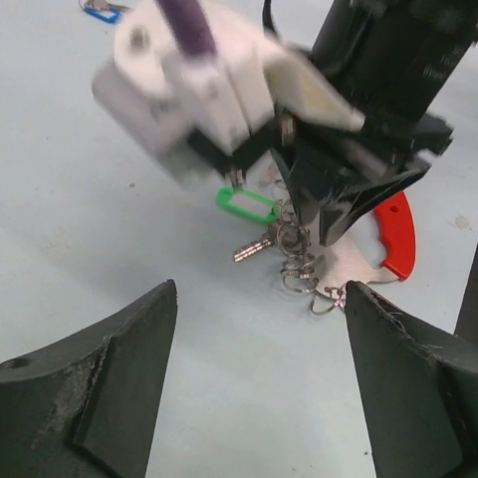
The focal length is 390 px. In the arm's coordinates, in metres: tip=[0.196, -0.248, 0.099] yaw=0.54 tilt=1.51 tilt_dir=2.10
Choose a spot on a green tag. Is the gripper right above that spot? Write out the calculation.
Green tag: at (244, 203)
Spot straight below the gripper: (246, 366)
Error right in the image ~ -0.004 m
Error up in the image ~ 0.121 m
Image right, in the arm's axes = (cos(yaw), sin(yaw)) = (cos(0.54), sin(0.54)) = (0.858, 0.514)
Image up, in the arm's axes = (-sin(yaw), cos(yaw)) = (-0.514, 0.858)
Move = error right * image right + error up * image up = -0.004 * (0.858, 0.514) + 0.121 * (-0.514, 0.858) = (-0.066, 0.102) m
Target = tip + move = (0.196, -0.248) + (-0.066, 0.102) = (0.130, -0.146) m
Length of the move = sqrt((-0.066)**2 + 0.102**2) = 0.121 m
Lined up (within 0.02 m)? 0.121 >= 0.02, so no
